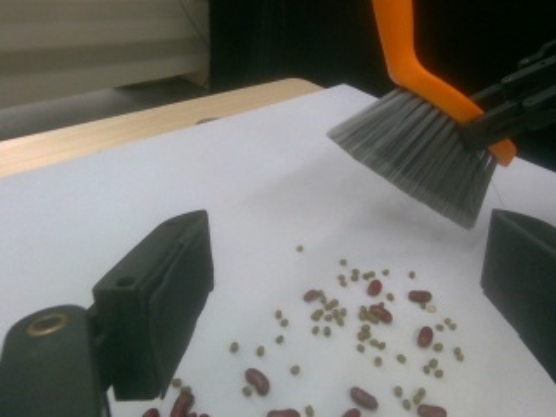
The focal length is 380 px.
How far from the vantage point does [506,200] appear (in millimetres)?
384

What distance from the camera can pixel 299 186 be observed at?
1.194 feet

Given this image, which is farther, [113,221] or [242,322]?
[113,221]

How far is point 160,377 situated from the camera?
6.9cm

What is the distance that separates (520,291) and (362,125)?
0.19 metres

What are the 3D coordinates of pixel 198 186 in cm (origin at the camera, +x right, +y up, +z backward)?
(-7.0, 1.9, -34.6)

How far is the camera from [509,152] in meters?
0.27

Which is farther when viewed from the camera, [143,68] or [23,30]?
[143,68]

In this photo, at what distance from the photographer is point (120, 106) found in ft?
5.28

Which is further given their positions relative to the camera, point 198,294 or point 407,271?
point 407,271

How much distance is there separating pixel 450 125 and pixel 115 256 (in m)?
0.25

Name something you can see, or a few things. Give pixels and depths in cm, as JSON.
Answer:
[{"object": "beans", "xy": [381, 313], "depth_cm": 24.8}]

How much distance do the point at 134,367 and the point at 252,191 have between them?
11.21 inches

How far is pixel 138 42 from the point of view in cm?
145.3

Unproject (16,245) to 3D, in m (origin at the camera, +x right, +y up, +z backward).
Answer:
(-0.176, -0.025, -0.270)

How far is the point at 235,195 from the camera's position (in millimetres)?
342

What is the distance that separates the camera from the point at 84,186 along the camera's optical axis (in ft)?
1.08

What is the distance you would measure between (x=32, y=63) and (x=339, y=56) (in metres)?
0.97
